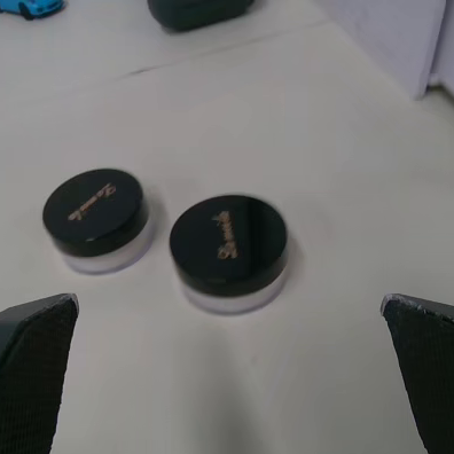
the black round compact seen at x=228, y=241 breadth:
4.8cm
